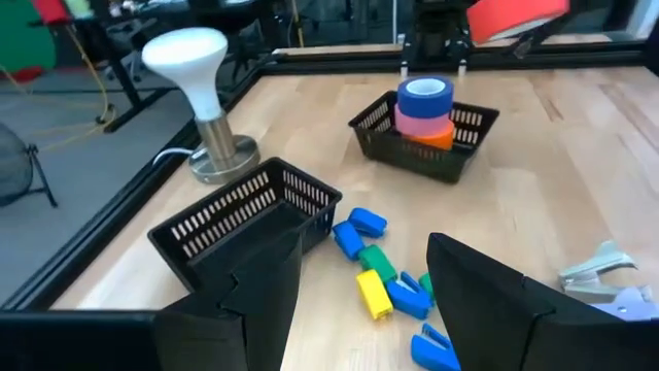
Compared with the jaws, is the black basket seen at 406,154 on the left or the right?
right

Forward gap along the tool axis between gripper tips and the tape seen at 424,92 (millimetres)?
284 millimetres

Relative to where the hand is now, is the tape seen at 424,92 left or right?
right

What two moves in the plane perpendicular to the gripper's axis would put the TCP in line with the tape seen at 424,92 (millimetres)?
90 millimetres to the right; 31 millimetres up

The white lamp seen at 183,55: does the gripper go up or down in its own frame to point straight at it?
up

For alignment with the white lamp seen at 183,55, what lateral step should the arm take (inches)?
6.9 inches to the left

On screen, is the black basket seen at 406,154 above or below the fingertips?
above

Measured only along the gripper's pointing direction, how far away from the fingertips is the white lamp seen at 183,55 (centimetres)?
29.4 centimetres

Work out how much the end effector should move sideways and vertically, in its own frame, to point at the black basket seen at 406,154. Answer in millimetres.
77 millimetres to the right; 41 millimetres down

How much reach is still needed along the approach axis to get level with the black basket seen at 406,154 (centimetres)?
29.5 centimetres

